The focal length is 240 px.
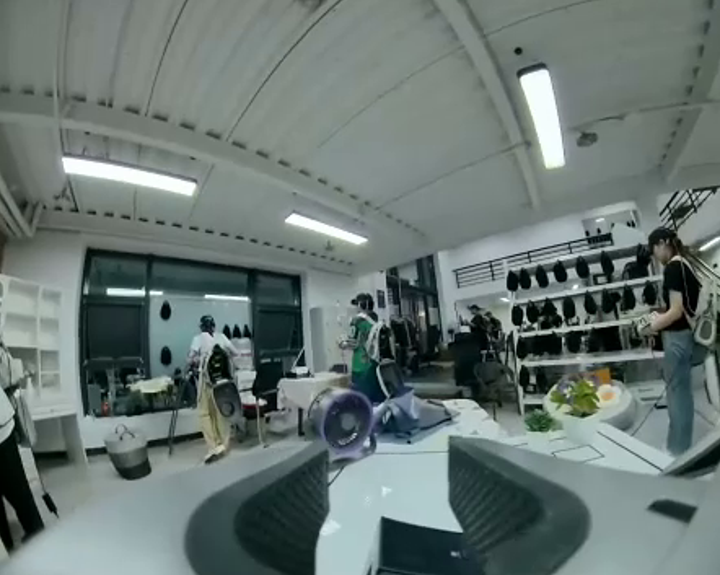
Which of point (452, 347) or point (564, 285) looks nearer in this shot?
point (564, 285)

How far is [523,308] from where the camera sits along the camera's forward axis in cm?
269.2

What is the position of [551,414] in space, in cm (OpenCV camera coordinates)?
(43.0, 27.8, 41.0)

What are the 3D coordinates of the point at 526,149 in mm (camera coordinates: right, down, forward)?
(1701, -1525, 2127)

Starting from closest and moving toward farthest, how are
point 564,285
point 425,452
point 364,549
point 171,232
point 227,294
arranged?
point 364,549
point 425,452
point 564,285
point 171,232
point 227,294

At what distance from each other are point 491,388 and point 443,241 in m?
2.68

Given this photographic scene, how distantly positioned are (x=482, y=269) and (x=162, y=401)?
20.230 feet

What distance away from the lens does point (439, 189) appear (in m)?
3.02

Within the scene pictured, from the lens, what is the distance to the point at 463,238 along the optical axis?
162.22 inches

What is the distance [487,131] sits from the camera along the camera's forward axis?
203.2cm

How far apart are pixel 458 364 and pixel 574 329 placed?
5.310 ft

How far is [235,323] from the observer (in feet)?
12.45

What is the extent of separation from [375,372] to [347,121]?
7.640ft

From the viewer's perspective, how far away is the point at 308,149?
228.2 centimetres

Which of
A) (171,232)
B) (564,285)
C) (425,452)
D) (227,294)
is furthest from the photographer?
(227,294)

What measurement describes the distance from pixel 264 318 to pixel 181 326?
4.457 ft

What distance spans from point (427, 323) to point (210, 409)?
4.94m

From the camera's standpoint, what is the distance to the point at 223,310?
3.73 m

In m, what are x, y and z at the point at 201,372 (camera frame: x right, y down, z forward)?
(-1.684, 0.837, 2.275)

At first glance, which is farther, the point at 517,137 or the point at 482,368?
the point at 482,368

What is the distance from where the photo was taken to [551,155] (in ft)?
6.07

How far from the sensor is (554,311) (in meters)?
2.45
